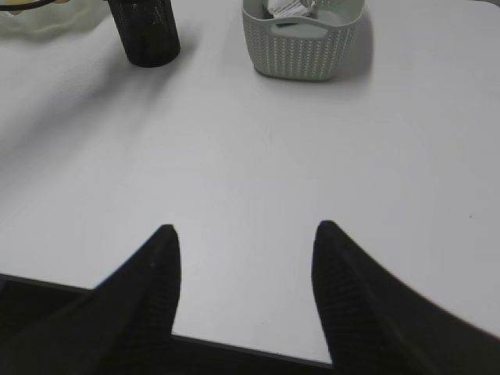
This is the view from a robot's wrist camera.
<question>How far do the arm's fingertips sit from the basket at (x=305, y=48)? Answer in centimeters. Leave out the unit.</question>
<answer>39.1</answer>
